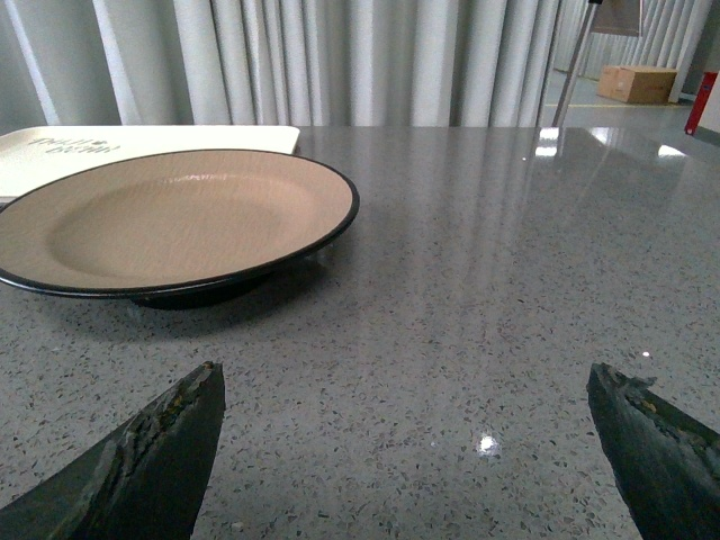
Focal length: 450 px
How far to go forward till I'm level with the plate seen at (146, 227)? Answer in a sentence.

Along the gripper's pointing direction, the plate seen at (146, 227) lies ahead of the fingertips by 22.0 centimetres.

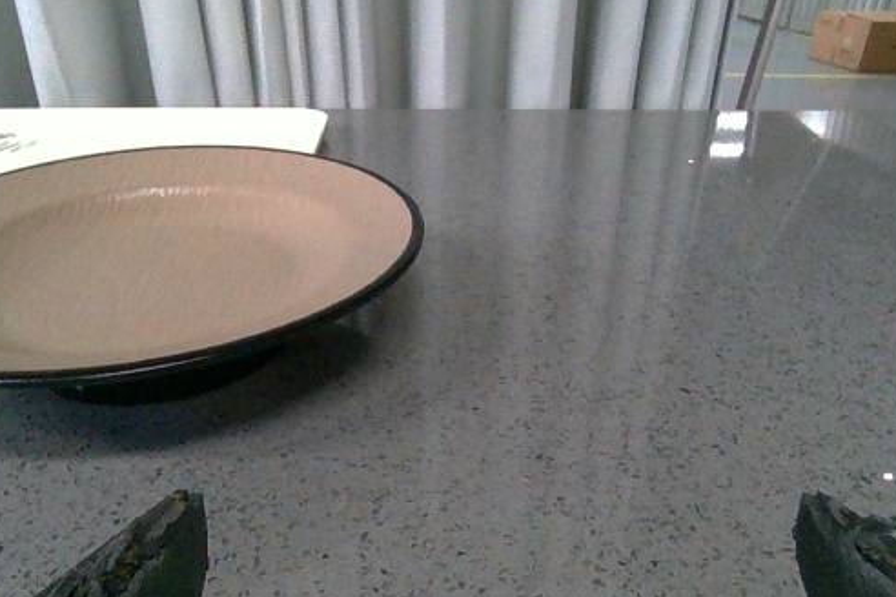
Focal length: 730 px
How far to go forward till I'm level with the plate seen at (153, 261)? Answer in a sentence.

Along the gripper's pointing direction, the plate seen at (153, 261) lies ahead of the fingertips by 23.4 centimetres.

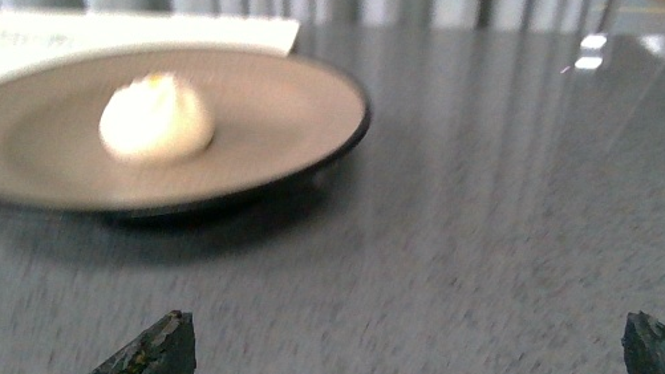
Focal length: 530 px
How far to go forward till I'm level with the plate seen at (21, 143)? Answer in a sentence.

Along the gripper's pointing direction, the plate seen at (21, 143) lies ahead of the fingertips by 18.6 centimetres.

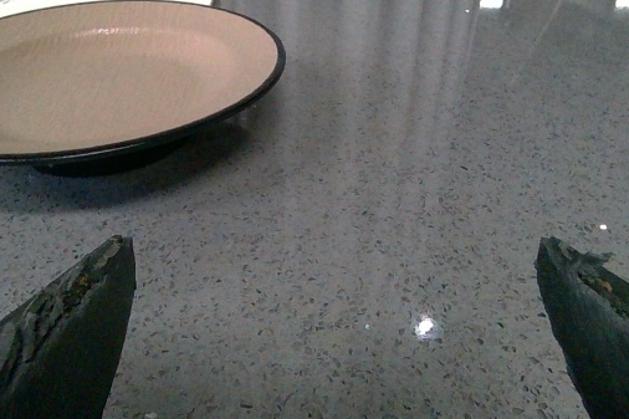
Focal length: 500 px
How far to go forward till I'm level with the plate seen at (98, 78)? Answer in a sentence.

Along the gripper's pointing direction, the plate seen at (98, 78) lies ahead of the fingertips by 23.4 centimetres.

